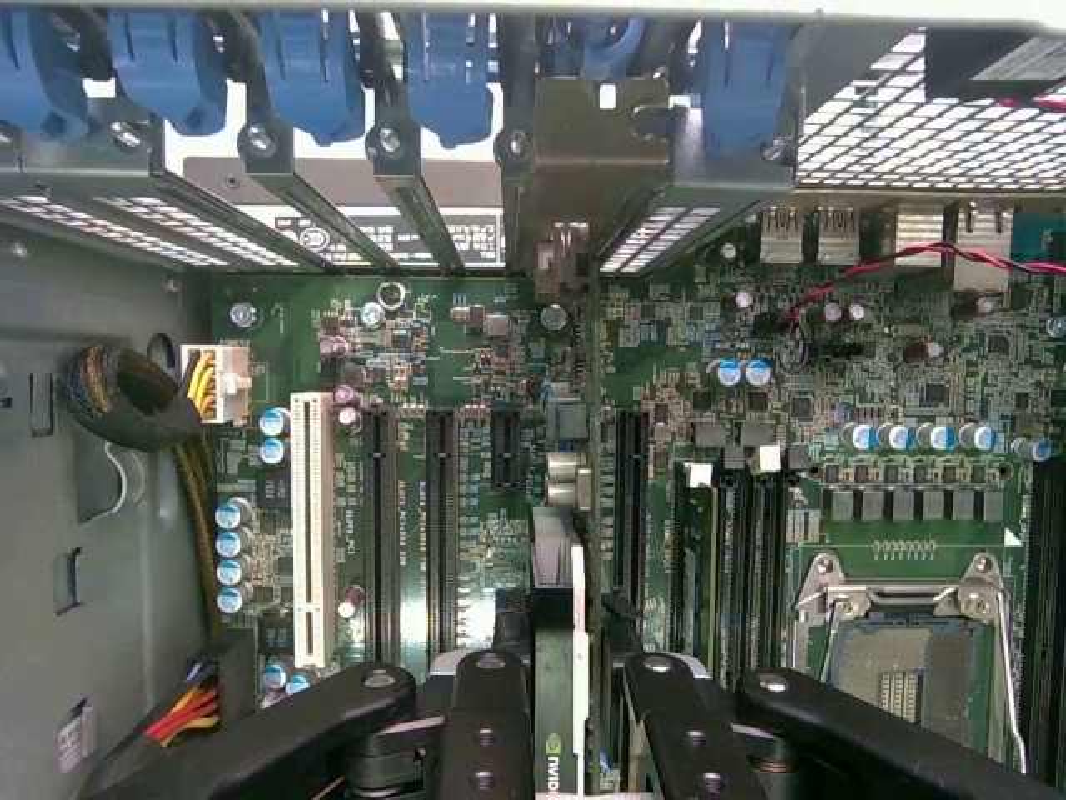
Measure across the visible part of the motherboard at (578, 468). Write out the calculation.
True size ≈ 27.5 cm
Opposite edges: (216, 441), (1033, 504)
Apparent size = √((1033 - 216)² + (504 - 441)²) = 819 px
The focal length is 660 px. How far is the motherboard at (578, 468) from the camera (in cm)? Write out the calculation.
Depth = focal length × true size / apparent size = 660 × 27.5 / 819 = 22.2 cm
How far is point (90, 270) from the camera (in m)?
0.161
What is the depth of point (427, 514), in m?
0.216
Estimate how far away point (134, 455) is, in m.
0.175
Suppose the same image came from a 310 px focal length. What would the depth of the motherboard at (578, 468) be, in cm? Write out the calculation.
Depth = focal length × true size / apparent size = 310 × 27.5 / 819 = 10.4 cm
